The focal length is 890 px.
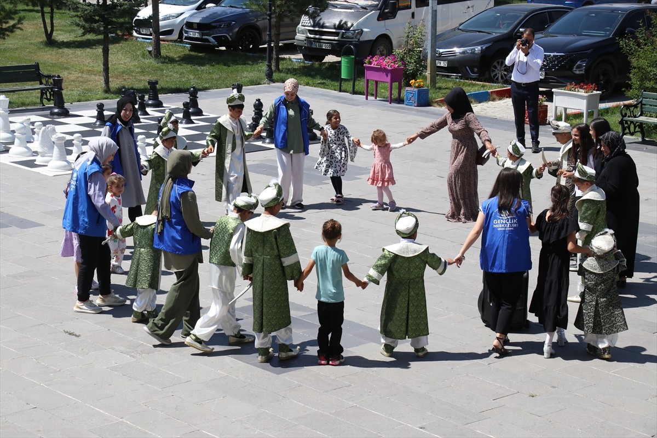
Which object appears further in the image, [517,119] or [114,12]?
[114,12]

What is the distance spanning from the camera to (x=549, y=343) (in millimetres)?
7539

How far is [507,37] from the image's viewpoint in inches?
830

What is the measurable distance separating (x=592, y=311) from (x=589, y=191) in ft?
3.75

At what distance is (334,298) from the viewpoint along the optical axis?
23.2ft

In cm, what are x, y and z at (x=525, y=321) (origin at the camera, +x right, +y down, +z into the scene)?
(180, 93, 812)

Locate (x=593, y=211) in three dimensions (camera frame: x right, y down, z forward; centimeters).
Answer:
(241, -7, 812)

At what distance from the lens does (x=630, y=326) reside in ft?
27.7

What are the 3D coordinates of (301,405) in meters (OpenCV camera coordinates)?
(-0.19, 1.36, 6.52)

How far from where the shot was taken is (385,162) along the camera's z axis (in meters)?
11.9

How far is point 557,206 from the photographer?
7.31 m

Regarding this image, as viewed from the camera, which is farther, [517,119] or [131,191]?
[517,119]

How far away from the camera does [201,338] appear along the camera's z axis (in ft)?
24.8

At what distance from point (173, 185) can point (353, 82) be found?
1352cm

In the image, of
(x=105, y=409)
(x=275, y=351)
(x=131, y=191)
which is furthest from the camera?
(x=131, y=191)

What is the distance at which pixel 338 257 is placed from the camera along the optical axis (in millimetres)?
7023

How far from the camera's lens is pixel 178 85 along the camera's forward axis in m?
22.1

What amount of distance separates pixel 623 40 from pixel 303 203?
9.24 metres

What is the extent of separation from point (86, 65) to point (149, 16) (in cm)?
229

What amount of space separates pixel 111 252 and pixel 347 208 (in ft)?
12.0

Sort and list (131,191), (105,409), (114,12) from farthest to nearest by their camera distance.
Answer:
(114,12) → (131,191) → (105,409)

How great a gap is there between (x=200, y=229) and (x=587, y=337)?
11.2 ft

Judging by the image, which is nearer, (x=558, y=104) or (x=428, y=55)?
(x=558, y=104)
